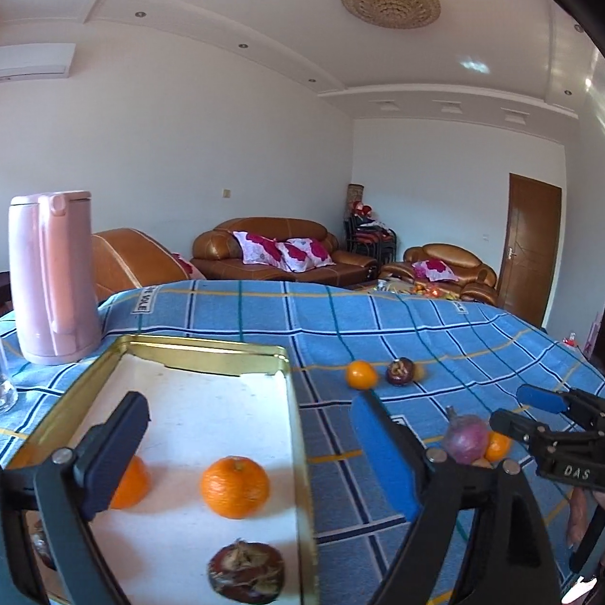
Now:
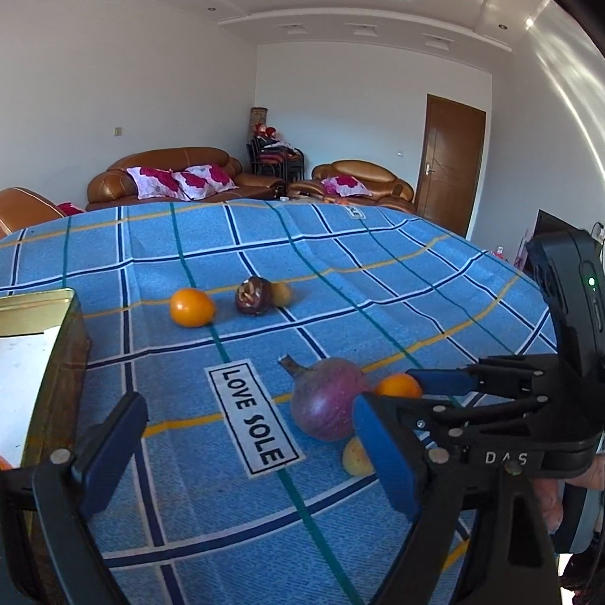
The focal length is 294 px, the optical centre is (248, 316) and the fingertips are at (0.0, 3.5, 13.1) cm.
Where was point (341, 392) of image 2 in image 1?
[476, 431]
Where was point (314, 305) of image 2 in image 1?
[438, 382]
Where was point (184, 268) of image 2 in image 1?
[342, 343]
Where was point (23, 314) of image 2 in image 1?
[222, 357]
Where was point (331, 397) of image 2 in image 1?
[470, 435]
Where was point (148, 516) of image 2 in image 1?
[357, 506]
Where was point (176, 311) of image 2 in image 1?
[352, 376]
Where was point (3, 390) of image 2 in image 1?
[211, 416]
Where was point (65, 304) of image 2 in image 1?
[276, 358]
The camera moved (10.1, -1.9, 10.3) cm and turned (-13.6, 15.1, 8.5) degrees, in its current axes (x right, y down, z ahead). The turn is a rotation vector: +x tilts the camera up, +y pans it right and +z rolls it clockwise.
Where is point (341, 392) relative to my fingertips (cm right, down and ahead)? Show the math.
In image 1: (476, 431)
Lens distortion: too large to triangulate
Estimated depth: about 15.2 cm
Right of the camera: about 5.1 cm
Down from the camera: about 4.1 cm
From the fingertips = (right, down, depth) - fingertips = (5.1, 4.1, 15.2) - (0.0, 3.5, 13.1) = (5.1, 0.6, 2.1) cm
Between the fingers? no
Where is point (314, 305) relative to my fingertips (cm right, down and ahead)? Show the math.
In image 1: (438, 382)
Lens distortion: too large to triangulate
Estimated depth: about 30.5 cm
Right of the camera: about 7.1 cm
Down from the camera: about -1.1 cm
From the fingertips = (right, down, depth) - fingertips = (7.1, -1.1, 30.5) - (0.0, 3.5, 13.1) = (7.1, -4.6, 17.4) cm
Between the fingers? no
